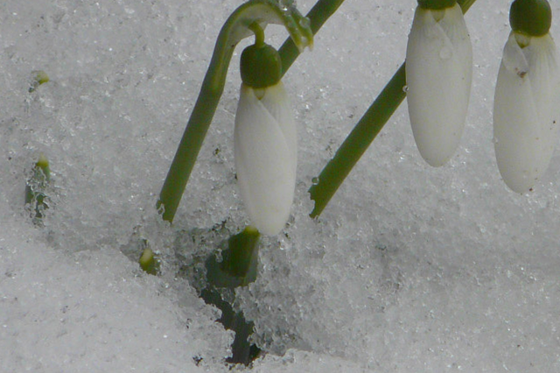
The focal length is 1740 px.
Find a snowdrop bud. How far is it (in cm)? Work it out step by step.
Pixel: (264, 140)
Edge pixels: (259, 46), (269, 235)
Span in the image = √((269 − 259)² + (235 − 46)²) = 189 px
True span ≈ 2.2 cm
Distance from the camera = focal length × true span ÷ span in the image = 1740 × 2.2 ÷ 189 = 20.3 cm
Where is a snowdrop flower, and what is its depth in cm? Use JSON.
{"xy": [438, 66], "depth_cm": 20.2}
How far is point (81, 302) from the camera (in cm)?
22.6
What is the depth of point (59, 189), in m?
0.240
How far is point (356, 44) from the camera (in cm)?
26.0
